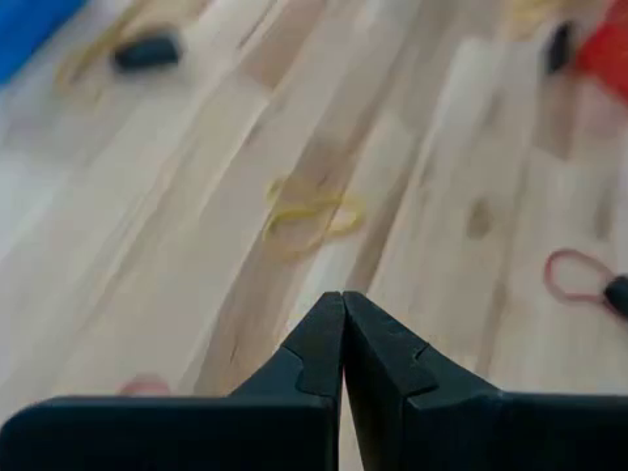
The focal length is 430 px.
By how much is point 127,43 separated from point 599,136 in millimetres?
430

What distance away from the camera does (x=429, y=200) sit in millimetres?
341

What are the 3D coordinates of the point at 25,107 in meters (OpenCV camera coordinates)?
(-0.210, -0.093, 0.302)

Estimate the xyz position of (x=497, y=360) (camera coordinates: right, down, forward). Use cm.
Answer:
(12.9, 8.8, 29.9)

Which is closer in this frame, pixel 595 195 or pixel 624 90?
pixel 595 195

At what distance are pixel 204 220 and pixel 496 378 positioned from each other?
0.23m

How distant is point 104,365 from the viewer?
0.815ft

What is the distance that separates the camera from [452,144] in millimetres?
369

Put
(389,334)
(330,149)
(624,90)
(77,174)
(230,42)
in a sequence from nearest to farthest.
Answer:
(389,334)
(77,174)
(330,149)
(230,42)
(624,90)

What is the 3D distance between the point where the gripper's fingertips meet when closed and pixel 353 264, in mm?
198

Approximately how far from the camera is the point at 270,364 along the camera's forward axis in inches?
2.63

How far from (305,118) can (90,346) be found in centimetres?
22.8

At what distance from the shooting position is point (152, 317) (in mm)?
264

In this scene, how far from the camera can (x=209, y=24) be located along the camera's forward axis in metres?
0.37

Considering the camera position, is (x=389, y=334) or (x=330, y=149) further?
(x=330, y=149)

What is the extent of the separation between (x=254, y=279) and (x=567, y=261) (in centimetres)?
25.2

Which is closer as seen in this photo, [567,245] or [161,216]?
[161,216]

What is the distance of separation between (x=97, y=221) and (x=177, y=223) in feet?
0.17

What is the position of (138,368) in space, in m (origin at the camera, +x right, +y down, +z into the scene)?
(-0.106, 0.080, 0.251)

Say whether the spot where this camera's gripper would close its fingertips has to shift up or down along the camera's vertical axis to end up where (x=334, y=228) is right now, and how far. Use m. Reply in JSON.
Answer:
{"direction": "up", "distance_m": 0.025}

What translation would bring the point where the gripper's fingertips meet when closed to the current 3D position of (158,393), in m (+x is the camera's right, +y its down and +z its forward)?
(-0.100, 0.074, 0.139)

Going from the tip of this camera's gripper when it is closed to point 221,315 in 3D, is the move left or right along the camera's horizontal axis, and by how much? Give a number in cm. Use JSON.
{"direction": "left", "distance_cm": 6.8}

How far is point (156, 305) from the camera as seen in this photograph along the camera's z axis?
0.27 meters

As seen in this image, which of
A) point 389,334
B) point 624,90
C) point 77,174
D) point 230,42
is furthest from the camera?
point 624,90

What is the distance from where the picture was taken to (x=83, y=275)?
0.871 ft

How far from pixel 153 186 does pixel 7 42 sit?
0.451 feet

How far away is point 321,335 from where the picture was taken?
7.8 cm
